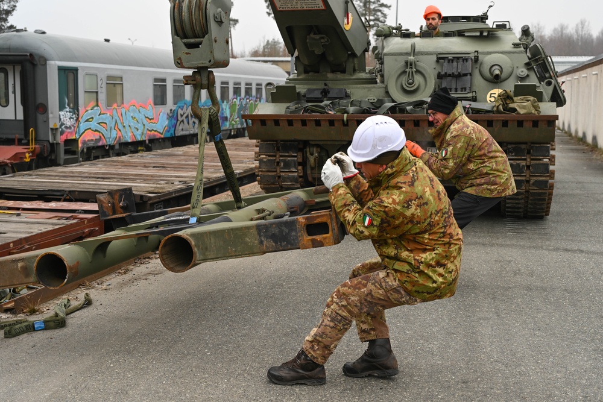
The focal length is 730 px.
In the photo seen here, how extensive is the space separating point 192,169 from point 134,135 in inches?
348

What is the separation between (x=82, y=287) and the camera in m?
6.76

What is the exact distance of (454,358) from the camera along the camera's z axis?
196 inches

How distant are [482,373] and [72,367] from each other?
2.67 metres

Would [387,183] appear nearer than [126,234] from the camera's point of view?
Yes

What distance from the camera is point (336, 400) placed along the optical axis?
4.37 meters

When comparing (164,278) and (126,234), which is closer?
(126,234)

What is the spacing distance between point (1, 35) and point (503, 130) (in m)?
11.9

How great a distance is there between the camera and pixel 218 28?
5.59 m

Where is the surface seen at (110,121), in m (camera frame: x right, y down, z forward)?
(-4.71, -1.96, 18.09)

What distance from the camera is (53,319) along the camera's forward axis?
219 inches

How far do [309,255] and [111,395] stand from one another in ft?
12.9

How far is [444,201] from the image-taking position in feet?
14.2

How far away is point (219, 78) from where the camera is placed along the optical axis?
24.5 metres

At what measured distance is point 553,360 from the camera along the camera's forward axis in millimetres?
4934

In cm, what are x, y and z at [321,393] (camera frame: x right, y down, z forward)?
(12, 117, 446)

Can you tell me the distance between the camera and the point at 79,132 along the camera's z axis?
16.8m

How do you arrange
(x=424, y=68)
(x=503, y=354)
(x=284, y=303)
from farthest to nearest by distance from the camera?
(x=424, y=68)
(x=284, y=303)
(x=503, y=354)

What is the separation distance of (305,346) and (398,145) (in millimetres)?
1345

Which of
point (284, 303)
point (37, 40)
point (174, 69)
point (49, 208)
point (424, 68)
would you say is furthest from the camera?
point (174, 69)

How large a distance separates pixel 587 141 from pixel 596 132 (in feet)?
7.83

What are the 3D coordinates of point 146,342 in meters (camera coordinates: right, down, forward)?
(-1.11, 1.01, 5.27)

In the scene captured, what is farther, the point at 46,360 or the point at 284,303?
the point at 284,303
